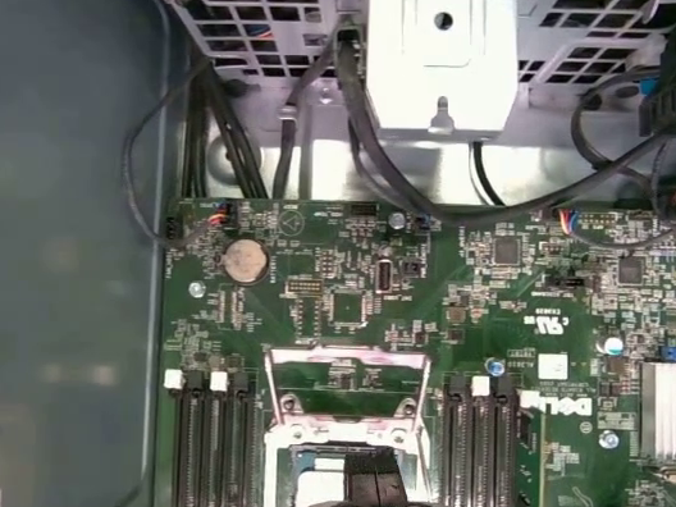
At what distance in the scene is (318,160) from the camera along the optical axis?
26.0 cm

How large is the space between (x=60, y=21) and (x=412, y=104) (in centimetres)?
11.4

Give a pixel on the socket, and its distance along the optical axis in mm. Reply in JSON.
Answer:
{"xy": [298, 458], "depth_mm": 229}

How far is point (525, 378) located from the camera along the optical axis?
234mm

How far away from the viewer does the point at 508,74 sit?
0.532 feet

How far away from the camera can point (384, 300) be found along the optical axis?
23.9cm

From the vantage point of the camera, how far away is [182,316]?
9.55 inches

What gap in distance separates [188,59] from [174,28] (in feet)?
0.050

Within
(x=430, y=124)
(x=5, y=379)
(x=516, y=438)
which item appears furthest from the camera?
(x=516, y=438)

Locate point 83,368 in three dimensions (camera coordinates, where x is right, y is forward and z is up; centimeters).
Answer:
(-9.0, 17.9, -4.1)

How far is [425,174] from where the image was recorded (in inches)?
10.13

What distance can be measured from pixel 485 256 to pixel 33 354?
185 mm

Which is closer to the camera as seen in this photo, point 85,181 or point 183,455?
point 85,181

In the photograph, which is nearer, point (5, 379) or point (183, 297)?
point (5, 379)

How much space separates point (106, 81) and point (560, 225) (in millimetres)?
204

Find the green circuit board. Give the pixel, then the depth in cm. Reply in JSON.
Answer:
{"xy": [359, 286], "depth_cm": 24.0}

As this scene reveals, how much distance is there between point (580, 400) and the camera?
0.232 metres

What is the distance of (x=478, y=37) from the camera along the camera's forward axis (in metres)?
0.163

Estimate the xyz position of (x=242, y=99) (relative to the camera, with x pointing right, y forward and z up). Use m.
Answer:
(-0.050, 0.269, 0.081)
